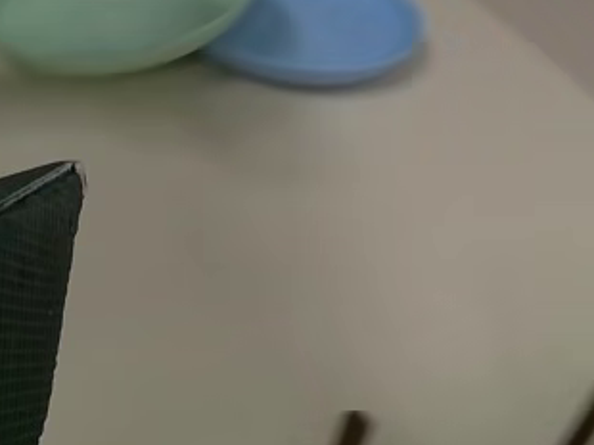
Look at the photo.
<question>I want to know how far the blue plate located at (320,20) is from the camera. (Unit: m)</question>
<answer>about 0.557 m</answer>
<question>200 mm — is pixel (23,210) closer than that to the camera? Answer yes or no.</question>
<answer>yes</answer>
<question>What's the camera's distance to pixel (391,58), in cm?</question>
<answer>about 51.1 cm</answer>
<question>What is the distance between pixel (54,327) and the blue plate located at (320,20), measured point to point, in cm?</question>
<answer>about 49.5 cm</answer>
